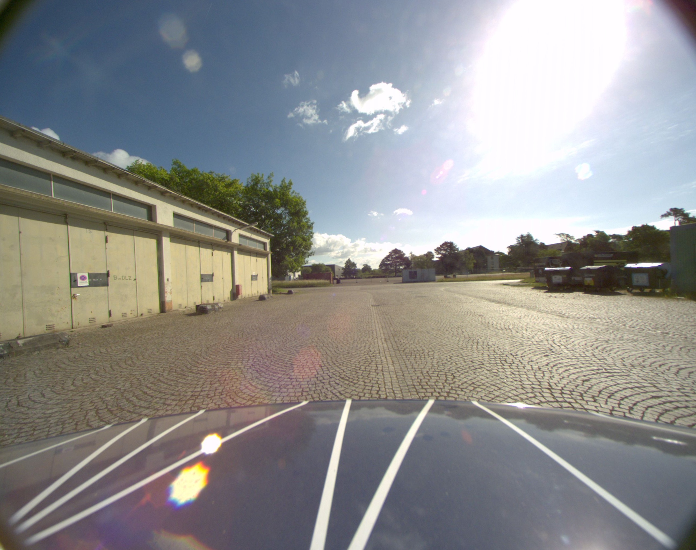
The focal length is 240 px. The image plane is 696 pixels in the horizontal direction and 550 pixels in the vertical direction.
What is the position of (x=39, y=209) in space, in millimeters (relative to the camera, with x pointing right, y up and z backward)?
(-8737, 1931, -6896)

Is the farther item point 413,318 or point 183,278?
point 183,278

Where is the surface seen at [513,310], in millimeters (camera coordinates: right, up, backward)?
(7104, -1400, -10571)

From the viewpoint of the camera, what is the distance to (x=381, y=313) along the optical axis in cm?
1081

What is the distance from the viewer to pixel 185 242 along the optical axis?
12567 millimetres

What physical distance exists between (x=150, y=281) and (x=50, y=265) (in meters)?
3.33

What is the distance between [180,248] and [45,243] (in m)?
5.15

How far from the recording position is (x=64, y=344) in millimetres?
5532

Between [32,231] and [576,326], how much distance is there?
51.2ft

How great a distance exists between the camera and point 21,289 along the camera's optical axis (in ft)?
21.6

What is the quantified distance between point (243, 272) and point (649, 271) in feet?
76.2

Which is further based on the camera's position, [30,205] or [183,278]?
[183,278]

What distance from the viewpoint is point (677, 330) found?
19.8 feet

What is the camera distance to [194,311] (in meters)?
12.7

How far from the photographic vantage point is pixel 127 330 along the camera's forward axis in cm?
814

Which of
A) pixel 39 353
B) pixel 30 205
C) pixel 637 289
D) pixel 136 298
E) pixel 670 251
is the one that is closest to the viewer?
pixel 39 353

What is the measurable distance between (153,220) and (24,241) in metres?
4.28

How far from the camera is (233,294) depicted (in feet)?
55.5

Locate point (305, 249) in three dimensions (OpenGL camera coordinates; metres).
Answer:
(-5.36, 3.48, -30.22)

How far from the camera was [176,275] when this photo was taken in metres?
11.9

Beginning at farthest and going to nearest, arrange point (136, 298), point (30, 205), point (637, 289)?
point (637, 289), point (136, 298), point (30, 205)

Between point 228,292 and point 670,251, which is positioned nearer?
point 670,251

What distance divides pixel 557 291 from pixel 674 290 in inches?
226
